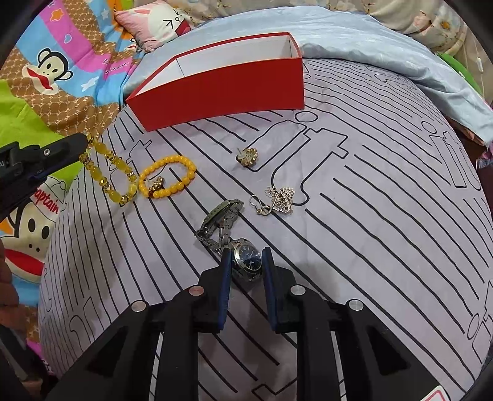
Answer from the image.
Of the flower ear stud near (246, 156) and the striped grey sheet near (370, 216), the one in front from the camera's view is the striped grey sheet.
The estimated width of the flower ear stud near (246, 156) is 0.7 inches.
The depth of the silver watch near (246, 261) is 4.6 inches.
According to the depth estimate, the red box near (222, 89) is 7.2 inches from the camera.
